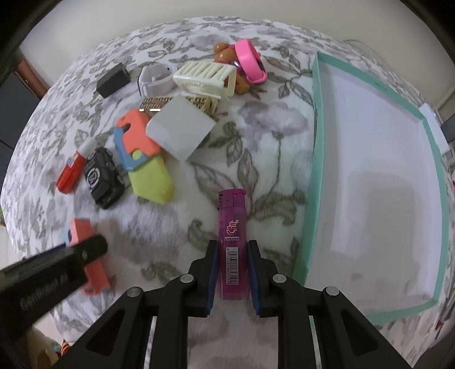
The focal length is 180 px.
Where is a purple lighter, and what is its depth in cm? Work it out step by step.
Position in the image: (232, 215)
Endpoints: (218, 244), (247, 244)
Span in the image = 247 - 218 = 29 px
True span: about 1.8 cm
Distance = focal length * true span / span in the image = 180 * 1.8 / 29 = 11.2 cm
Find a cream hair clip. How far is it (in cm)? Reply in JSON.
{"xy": [205, 76], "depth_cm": 11.8}
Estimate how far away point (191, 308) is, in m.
0.064
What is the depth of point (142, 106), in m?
0.150
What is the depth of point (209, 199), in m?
0.135
